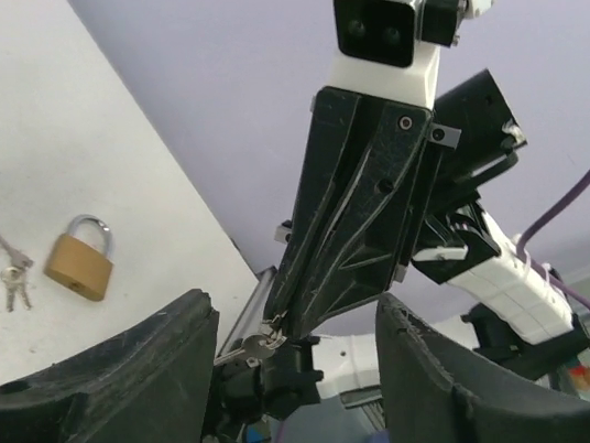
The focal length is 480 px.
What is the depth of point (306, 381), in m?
0.551
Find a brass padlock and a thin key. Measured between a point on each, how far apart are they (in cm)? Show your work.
Brass padlock: at (78, 267), depth ≈ 50.3 cm
Thin key: at (20, 259), depth ≈ 46.4 cm
Gap in the image plane ≈ 4.0 cm
Depth gap = 50.3 - 46.4 = 3.9 cm
Total distance = √(gap in the image plane² + depth gap²) = √(4.0² + 3.9²) = 5.6 cm
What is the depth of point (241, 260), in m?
0.828
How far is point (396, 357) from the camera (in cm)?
10.8
